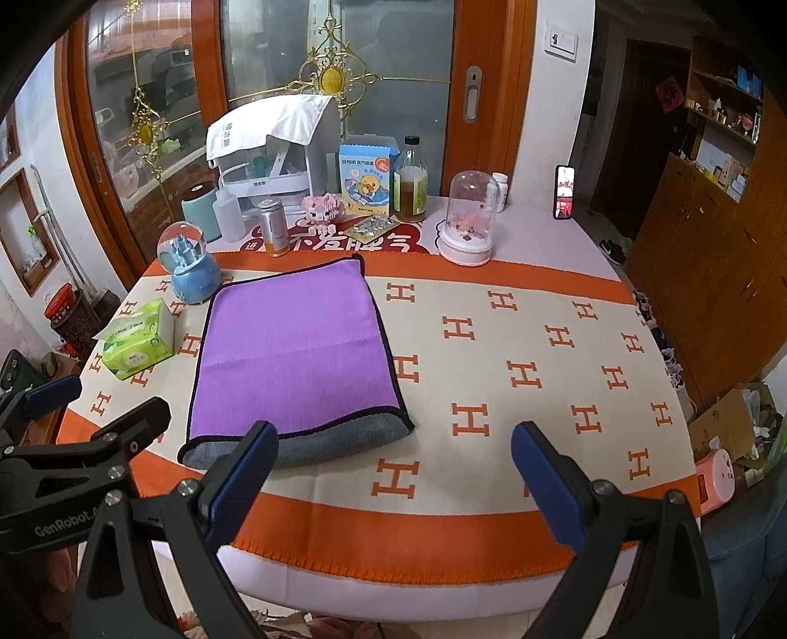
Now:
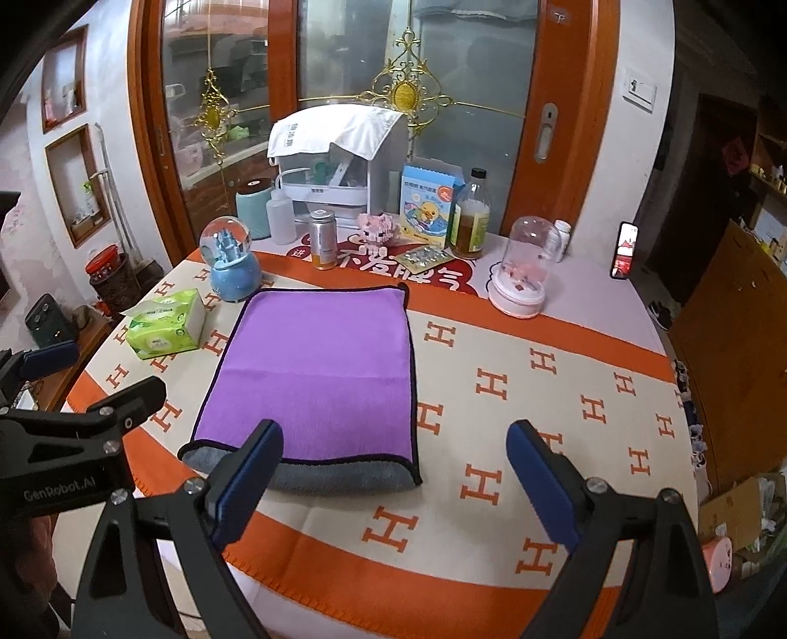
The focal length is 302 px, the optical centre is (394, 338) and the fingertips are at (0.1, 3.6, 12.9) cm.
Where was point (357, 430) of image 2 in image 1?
[342, 392]
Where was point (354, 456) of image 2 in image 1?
[345, 416]
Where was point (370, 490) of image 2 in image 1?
[368, 444]
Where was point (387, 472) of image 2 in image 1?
[380, 423]
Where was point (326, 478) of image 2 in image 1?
[323, 442]
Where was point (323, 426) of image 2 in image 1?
[310, 396]
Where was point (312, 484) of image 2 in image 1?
[312, 451]
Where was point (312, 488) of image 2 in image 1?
[312, 455]
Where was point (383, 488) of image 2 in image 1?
[379, 440]
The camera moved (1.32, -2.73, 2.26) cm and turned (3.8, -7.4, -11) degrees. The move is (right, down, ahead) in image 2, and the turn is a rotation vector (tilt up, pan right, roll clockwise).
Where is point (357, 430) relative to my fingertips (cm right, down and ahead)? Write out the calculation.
Same point in image 1: (342, 392)
Lens distortion: too large to triangulate
Estimated depth ~ 35.4 cm
Right of the camera ~ -4.6 cm
Down from the camera ~ 11.3 cm
Offset = (right, down, depth) - fingertips = (-4.6, 11.3, 35.4) - (0.1, 3.6, 12.9) = (-4.7, 7.7, 22.5) cm
Between the fingers? no
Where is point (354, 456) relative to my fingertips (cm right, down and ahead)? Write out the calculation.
Same point in image 1: (345, 416)
Lens distortion: too large to triangulate
Estimated depth ~ 31.6 cm
Right of the camera ~ -4.5 cm
Down from the camera ~ 13.2 cm
Offset = (right, down, depth) - fingertips = (-4.5, 13.2, 31.6) - (0.1, 3.6, 12.9) = (-4.6, 9.6, 18.7) cm
Between the fingers? no
